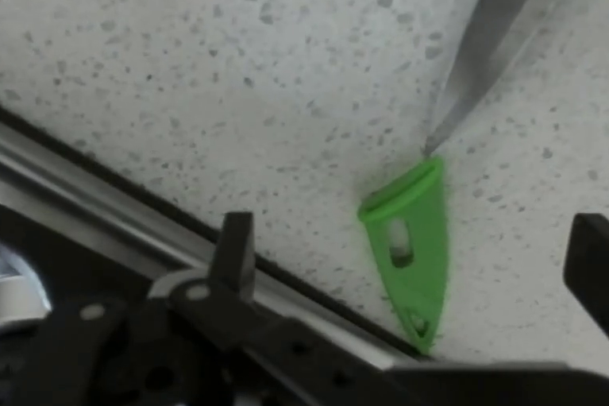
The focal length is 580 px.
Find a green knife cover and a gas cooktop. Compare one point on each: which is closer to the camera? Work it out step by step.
Green knife cover: at (424, 263), depth ~ 21.0 cm
Gas cooktop: at (24, 162), depth ~ 17.1 cm
Depths: 17.1 < 21.0
Closer to the camera: gas cooktop
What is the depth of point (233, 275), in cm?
12.5
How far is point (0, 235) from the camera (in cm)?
15.8
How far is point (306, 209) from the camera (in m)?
0.20
